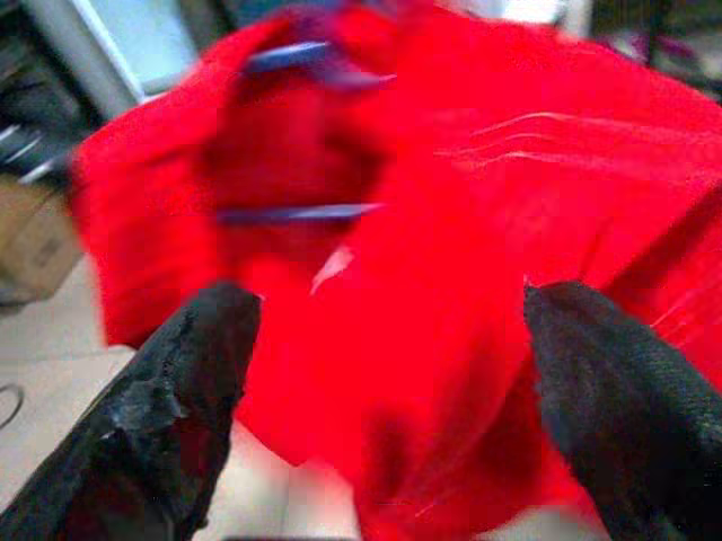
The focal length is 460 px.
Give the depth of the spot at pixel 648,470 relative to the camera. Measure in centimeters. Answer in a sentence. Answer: The estimated depth of the spot at pixel 648,470 from the camera is 6.2 cm.
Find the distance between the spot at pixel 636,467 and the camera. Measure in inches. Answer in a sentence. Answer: Looking through the camera, the spot at pixel 636,467 is about 2.5 in away.
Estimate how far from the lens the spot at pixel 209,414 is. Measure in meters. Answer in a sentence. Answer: Looking through the camera, the spot at pixel 209,414 is about 0.071 m away.
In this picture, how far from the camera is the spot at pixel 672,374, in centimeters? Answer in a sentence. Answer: The depth of the spot at pixel 672,374 is 6.5 cm.
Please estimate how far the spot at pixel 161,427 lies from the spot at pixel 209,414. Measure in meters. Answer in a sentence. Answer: The direct distance between the spot at pixel 161,427 and the spot at pixel 209,414 works out to 0.010 m.
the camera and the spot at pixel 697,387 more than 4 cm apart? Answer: Yes.
